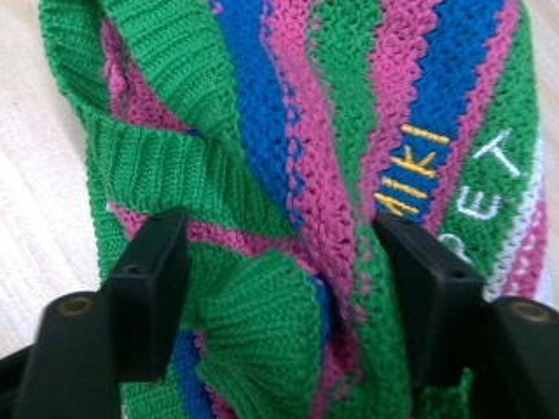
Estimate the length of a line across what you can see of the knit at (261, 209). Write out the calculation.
Actual size ≈ 11.6 cm
Endpoints: (91, 209), (545, 209)
Apparent size = 545 - 91 = 454 px
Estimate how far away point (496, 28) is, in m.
0.083
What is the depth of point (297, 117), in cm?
7.7
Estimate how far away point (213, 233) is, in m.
0.092
